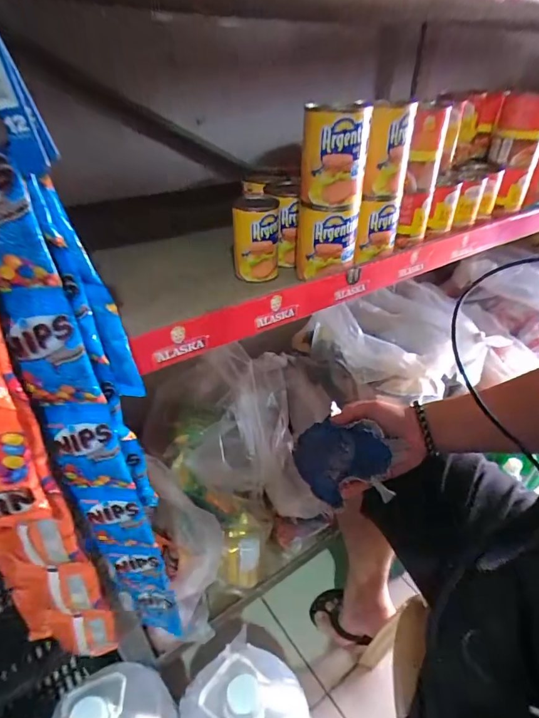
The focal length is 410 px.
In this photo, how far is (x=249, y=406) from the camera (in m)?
0.76

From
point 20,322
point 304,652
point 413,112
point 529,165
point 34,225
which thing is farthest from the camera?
point 304,652

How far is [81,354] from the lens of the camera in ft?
0.87

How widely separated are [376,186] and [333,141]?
0.296 ft

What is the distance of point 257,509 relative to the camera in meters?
0.75

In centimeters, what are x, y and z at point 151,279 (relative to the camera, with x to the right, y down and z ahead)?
(-16.8, -11.3, 58.7)

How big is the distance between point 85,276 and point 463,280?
3.773 ft

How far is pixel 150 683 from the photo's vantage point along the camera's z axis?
59.0 centimetres

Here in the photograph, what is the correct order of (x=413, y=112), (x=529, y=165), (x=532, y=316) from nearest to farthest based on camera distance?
(x=413, y=112), (x=529, y=165), (x=532, y=316)

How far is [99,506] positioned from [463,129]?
2.156ft

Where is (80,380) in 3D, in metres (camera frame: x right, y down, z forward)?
(-0.126, 0.014, 0.275)

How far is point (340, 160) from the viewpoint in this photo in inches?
15.96

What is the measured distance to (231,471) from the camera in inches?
28.16

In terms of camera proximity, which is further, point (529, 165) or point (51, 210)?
point (529, 165)

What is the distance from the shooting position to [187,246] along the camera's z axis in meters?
0.60

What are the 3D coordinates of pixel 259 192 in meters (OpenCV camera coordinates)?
(-0.013, -0.211, 0.523)

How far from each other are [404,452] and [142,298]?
41.9 centimetres

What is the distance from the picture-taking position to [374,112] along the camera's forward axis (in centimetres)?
39.6

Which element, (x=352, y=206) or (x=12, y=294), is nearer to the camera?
(x=12, y=294)

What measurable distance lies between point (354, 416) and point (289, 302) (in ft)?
0.68

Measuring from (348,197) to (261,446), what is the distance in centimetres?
46.6

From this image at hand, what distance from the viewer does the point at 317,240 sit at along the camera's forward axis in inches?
17.75

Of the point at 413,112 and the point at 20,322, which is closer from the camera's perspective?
the point at 20,322
